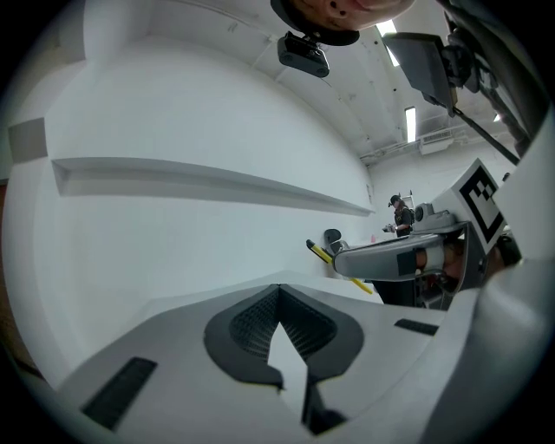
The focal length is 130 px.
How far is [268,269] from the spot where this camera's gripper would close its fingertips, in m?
0.902

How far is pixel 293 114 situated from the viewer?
4.299 feet

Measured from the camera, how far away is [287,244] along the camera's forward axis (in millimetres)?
1106

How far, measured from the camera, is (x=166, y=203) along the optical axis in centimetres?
60.3

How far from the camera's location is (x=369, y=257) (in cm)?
9.8

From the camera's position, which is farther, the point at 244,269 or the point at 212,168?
the point at 244,269

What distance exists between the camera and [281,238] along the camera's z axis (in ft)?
3.537

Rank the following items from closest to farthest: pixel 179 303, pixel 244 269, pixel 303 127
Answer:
pixel 179 303
pixel 244 269
pixel 303 127

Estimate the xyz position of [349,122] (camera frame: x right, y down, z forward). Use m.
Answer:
(1.351, -1.860, 1.934)

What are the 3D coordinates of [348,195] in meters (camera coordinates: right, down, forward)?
(1.053, -0.389, 1.811)

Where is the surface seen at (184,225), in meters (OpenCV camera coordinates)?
(-0.535, 0.021, 0.654)

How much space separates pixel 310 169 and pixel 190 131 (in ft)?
3.601

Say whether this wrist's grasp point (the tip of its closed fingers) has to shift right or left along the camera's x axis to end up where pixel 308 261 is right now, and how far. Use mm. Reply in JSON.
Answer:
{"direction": "right", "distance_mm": 289}

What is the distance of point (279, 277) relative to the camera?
2.813 ft

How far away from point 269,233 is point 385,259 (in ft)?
3.078

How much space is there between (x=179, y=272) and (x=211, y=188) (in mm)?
543

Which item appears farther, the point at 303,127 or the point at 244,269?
the point at 303,127

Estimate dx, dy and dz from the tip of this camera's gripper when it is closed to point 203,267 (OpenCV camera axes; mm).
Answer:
(-444, 217, 572)

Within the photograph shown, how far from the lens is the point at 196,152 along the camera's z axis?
60.9 centimetres

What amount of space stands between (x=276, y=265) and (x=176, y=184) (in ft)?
2.927

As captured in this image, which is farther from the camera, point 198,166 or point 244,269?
point 244,269

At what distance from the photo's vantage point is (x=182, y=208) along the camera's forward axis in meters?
0.658

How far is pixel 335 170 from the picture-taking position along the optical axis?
1678 millimetres

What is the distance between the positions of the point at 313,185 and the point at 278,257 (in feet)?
2.533

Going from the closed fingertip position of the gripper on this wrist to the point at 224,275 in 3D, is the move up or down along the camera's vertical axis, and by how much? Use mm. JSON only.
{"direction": "down", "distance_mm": 284}

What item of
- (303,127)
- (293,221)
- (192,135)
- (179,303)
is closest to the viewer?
(179,303)

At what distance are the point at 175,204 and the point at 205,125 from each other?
524 millimetres
